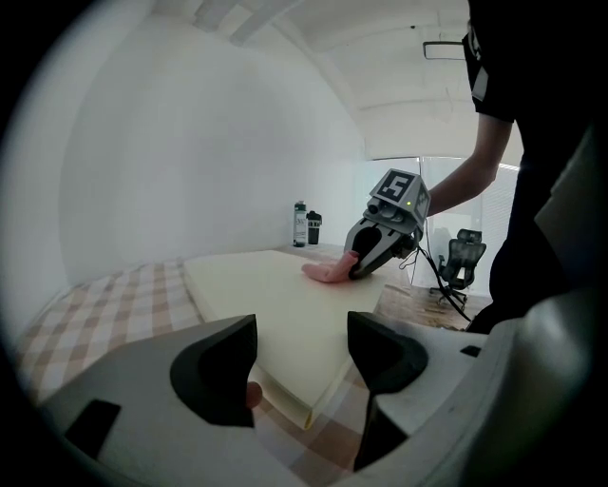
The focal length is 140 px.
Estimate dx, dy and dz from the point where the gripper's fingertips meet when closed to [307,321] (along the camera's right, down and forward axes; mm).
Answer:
(-5, 13, 2)

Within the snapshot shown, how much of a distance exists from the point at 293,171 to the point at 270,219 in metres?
0.322

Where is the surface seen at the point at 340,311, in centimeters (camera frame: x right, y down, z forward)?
(3.3, 6.3, 12.3)

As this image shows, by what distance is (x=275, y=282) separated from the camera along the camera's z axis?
6.37 inches

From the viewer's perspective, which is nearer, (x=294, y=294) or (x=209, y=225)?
(x=294, y=294)

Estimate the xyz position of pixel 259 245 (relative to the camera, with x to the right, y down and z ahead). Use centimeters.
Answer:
(-22.0, 1.5, 69.1)

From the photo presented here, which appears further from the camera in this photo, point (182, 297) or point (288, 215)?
point (288, 215)

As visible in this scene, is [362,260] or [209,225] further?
[209,225]

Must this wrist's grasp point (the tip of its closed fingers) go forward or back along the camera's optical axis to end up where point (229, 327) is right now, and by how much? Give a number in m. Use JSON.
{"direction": "back", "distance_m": 0.045}

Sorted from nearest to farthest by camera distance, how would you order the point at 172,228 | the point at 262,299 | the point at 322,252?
the point at 262,299 < the point at 172,228 < the point at 322,252

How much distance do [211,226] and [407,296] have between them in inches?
26.03

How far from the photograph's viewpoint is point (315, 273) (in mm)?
216

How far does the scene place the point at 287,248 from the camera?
2.531 ft

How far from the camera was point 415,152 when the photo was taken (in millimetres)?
2005

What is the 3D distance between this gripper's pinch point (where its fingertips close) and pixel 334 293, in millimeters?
45

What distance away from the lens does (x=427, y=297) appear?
77.59 inches

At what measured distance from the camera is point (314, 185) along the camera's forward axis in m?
0.965

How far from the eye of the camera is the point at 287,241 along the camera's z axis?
833 millimetres

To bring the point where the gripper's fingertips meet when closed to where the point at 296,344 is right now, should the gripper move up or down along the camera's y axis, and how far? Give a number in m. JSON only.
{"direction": "down", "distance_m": 0.022}

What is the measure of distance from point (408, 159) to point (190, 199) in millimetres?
3280

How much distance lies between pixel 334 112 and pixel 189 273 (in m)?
1.606

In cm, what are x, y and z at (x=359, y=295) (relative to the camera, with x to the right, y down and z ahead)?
(5.9, 5.7, 14.4)

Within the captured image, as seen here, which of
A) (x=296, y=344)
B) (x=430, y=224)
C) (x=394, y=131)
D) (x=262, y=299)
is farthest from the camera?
(x=430, y=224)

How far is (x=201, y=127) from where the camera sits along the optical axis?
14.85 inches

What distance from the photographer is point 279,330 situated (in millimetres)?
102

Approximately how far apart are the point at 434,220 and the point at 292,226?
2987 mm

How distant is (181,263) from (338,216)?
1.229m
